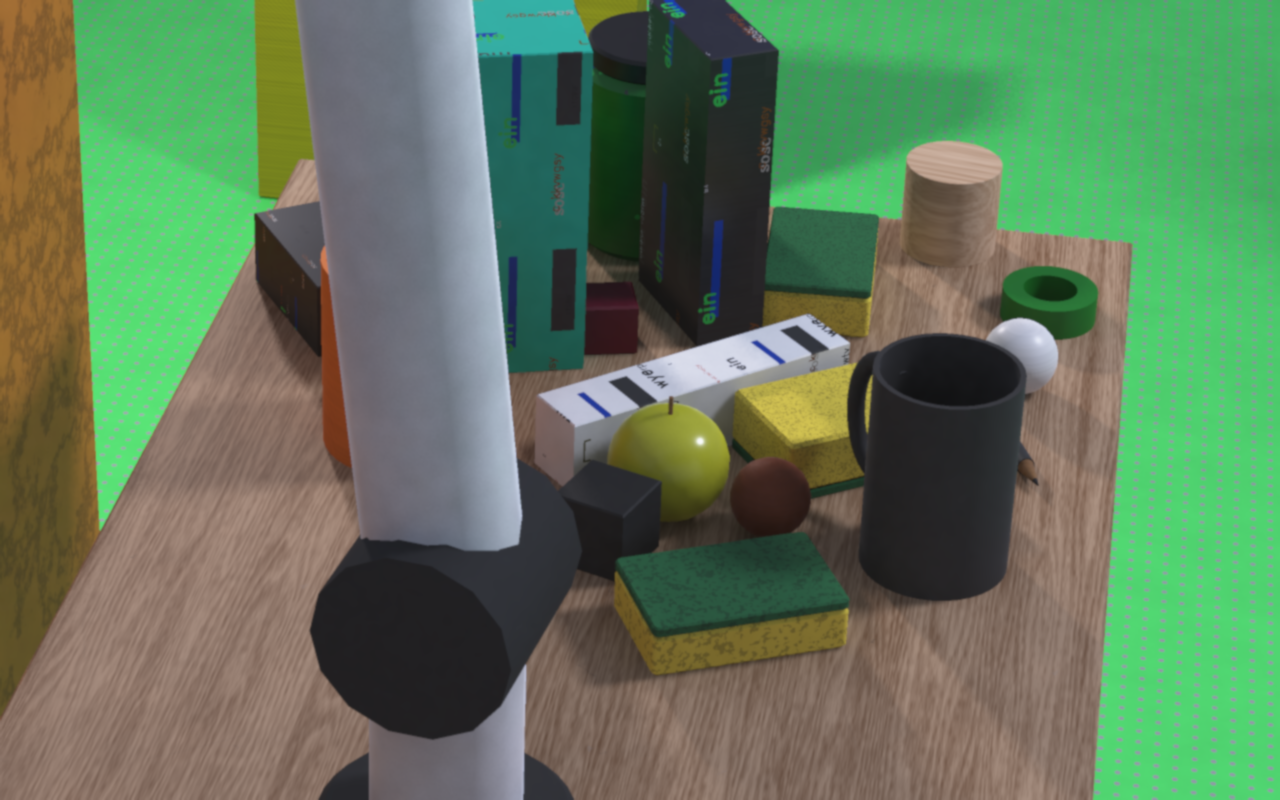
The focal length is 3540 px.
The cylinder at pixel (950, 203) is how far from the camera?
(1) 3.8 meters (2) 2.1 meters
2
Which one is deeper in the image, pixel (901, 61) or the ball at pixel (770, 497)?
(1) pixel (901, 61) (2) the ball at pixel (770, 497)
1
Depth of pixel (434, 691) from the viewer?
(1) 0.7 meters (2) 0.3 meters (3) 1.5 meters (4) 3.3 meters
3
Estimate depth: the cube at pixel (613, 515).
(1) 7.6 meters (2) 1.8 meters (3) 3.7 meters (4) 0.9 meters
2
